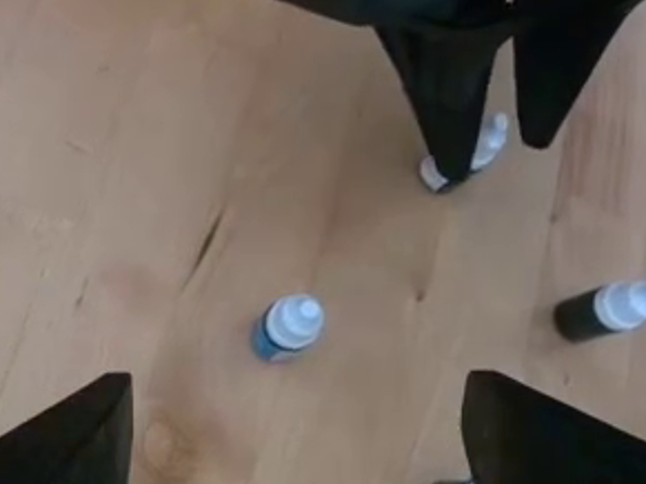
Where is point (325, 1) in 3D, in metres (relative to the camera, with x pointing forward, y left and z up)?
(0.192, 0.000, 0.062)

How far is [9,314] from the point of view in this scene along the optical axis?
0.242m

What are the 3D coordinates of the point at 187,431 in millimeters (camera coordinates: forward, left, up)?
(251, 49, -68)

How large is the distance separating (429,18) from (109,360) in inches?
6.04

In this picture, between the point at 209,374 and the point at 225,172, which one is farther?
the point at 225,172

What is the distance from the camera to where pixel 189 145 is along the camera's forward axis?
285mm

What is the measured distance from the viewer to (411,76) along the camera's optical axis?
0.255 meters

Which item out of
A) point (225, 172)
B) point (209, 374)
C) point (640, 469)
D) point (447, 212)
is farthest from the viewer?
point (447, 212)

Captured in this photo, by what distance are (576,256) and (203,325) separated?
0.168 meters

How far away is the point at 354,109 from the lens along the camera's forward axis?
12.41 inches

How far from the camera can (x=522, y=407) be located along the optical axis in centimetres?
9.2

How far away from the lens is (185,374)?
25.7 cm

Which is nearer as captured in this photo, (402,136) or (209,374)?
(209,374)

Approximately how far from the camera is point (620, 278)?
1.098 ft

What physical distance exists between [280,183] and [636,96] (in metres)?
0.186

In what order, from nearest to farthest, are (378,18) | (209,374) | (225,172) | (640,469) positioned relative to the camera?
(640,469), (378,18), (209,374), (225,172)

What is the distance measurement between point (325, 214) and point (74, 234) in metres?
0.100

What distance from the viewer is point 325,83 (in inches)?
12.37

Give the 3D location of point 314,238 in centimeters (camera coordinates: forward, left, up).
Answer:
(29.1, 0.5, 0.1)

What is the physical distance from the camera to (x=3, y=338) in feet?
0.782

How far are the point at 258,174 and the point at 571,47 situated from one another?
0.401 feet

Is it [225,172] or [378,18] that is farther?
[225,172]

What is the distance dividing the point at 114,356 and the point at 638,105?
0.272m
